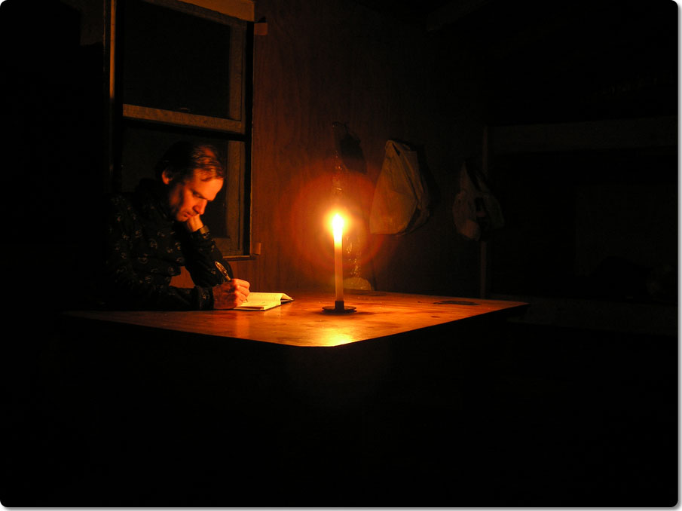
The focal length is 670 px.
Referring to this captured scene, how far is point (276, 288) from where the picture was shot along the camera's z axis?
380cm

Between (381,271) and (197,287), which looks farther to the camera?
(381,271)

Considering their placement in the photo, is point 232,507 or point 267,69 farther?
point 267,69

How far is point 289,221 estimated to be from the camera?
389cm

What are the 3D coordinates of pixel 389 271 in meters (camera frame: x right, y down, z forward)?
(0.35, 0.12, 4.93)

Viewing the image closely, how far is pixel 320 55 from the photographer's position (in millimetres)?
4090

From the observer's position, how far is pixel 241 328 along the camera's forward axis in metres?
1.87

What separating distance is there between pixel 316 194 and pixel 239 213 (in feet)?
2.30

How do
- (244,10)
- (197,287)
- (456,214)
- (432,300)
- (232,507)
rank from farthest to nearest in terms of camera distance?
(456,214), (244,10), (432,300), (197,287), (232,507)

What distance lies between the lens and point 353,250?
4449 millimetres

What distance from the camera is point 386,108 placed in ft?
15.6

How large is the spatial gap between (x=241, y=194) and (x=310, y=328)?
179 centimetres

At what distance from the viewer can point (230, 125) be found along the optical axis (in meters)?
3.46

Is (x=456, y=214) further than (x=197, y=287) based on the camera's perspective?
Yes

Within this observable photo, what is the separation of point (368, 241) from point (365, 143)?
68 cm

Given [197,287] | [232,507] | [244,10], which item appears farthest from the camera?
[244,10]

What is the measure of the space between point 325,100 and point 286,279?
1.14 meters

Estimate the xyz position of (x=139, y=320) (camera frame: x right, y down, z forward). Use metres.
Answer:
(-0.59, 0.19, 1.97)

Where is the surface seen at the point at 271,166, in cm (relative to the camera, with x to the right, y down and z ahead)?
(-39, -50, 375)

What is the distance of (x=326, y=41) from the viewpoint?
4.13m

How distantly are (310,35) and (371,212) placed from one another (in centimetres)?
121

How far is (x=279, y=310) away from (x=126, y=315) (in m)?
0.53

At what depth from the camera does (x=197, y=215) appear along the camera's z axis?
9.06 ft
